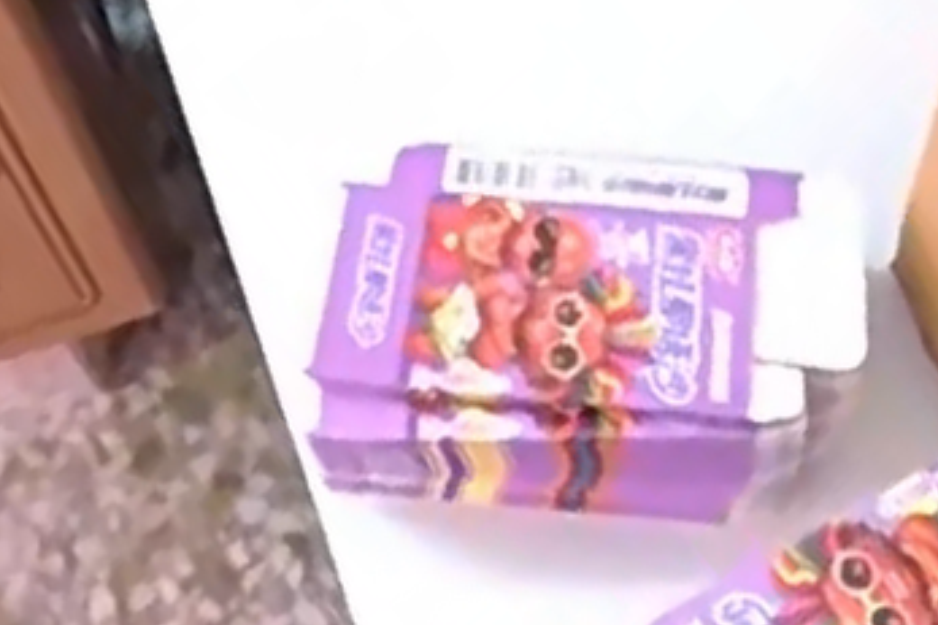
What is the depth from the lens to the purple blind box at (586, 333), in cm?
49.3
